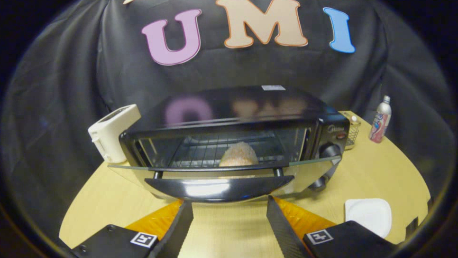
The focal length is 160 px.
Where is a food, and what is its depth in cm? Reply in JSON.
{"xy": [238, 156], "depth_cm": 21.2}
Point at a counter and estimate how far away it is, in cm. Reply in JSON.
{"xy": [228, 248], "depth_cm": 19.2}
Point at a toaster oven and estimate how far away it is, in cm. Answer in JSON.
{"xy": [233, 129], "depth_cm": 16.8}
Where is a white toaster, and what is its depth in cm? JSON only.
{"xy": [112, 134], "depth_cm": 37.3}
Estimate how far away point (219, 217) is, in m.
0.25
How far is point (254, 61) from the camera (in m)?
0.55
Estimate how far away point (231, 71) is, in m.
0.58
